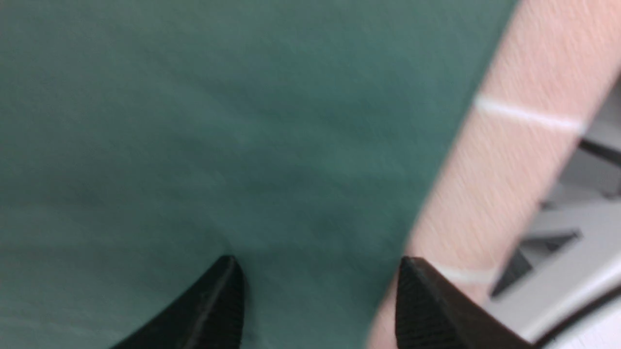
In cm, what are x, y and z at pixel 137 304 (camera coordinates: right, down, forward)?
(-4.7, 3.3, 11.8)

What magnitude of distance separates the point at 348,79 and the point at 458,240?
2.04 inches

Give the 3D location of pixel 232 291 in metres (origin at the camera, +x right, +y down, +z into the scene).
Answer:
(-0.019, 0.026, 0.102)

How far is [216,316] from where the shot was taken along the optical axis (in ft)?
0.296

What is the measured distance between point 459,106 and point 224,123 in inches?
2.03

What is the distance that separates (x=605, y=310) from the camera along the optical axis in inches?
7.12

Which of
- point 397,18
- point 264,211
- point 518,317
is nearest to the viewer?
point 397,18

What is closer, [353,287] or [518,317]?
[353,287]

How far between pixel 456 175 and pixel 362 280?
0.038m

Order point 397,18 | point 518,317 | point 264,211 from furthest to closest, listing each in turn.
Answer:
1. point 518,317
2. point 264,211
3. point 397,18

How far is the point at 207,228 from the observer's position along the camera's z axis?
0.109 metres

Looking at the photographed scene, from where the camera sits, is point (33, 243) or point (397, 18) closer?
point (397, 18)

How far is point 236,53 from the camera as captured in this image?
0.088 metres

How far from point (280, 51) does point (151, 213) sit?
50 mm

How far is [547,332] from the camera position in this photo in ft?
0.591

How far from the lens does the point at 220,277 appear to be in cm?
10.1

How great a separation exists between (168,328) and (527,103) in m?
0.087

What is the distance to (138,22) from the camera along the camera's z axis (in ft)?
0.277

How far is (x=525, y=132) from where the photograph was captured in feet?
0.328

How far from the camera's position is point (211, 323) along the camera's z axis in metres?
0.087

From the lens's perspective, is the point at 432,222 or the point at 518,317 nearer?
the point at 432,222

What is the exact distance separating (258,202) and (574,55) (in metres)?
0.077

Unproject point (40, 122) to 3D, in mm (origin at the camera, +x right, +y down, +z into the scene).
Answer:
(-57, -12, 93)
